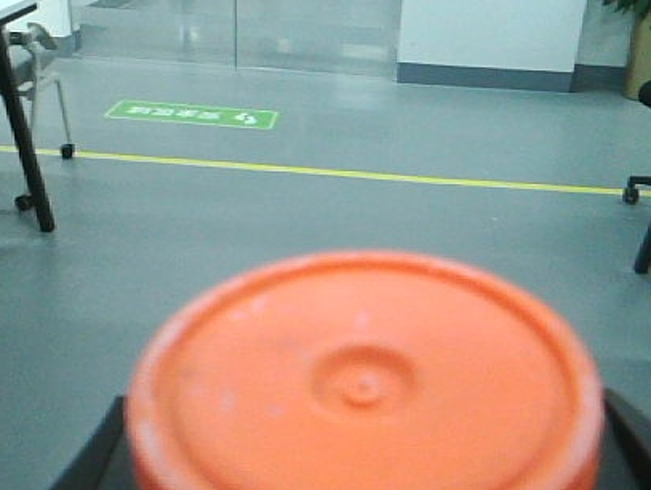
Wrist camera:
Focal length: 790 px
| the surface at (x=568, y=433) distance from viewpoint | 0.074 m |
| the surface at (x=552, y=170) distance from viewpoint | 3.314 m |
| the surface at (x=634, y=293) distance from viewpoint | 2.363 m |
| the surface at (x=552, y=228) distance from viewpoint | 2.785 m |
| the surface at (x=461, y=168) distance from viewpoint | 3.284 m |
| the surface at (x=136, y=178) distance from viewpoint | 3.024 m |
